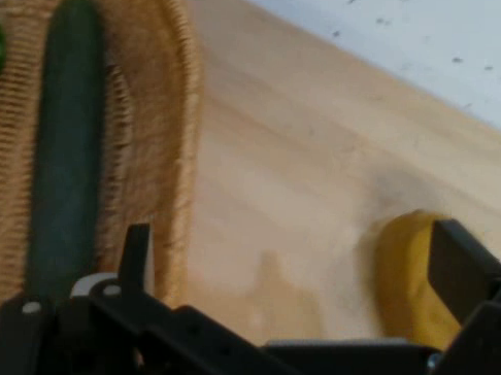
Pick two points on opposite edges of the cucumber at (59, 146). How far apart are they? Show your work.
Real span ≈ 3.7 cm
Opposite edges: (35, 145), (103, 150)
Span in the image = sqrt((103 - 35)^2 + (150 - 145)^2) = 68 px
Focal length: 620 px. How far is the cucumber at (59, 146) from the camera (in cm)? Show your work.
Distance = focal length * real span / span in the image = 620 * 3.7 / 68 = 33.7 cm
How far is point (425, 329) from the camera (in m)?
0.290
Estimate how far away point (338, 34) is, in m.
0.406
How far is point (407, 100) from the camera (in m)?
0.384
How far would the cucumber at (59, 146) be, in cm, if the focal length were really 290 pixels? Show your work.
Distance = focal length * real span / span in the image = 290 * 3.7 / 68 = 15.8 cm
